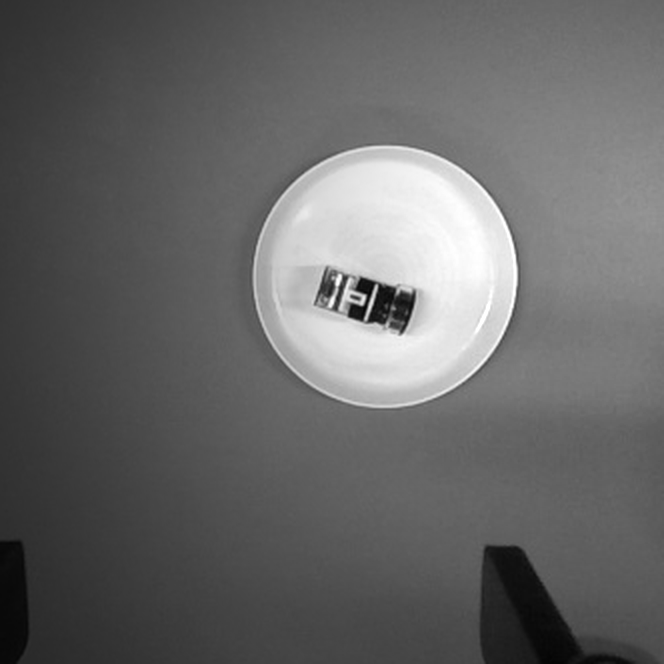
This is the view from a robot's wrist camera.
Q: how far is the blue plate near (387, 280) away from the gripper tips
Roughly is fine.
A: 410 millimeters
